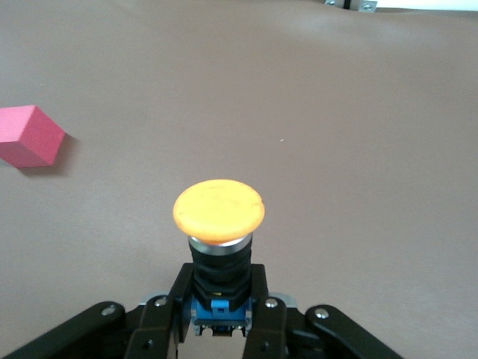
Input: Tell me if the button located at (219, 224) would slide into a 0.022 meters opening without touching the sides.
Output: No
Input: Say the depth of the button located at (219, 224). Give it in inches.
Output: Roughly 4.5 inches
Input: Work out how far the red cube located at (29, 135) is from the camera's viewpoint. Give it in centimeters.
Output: Roughly 36.5 centimeters
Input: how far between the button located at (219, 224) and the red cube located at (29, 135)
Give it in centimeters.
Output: Roughly 37.0 centimeters
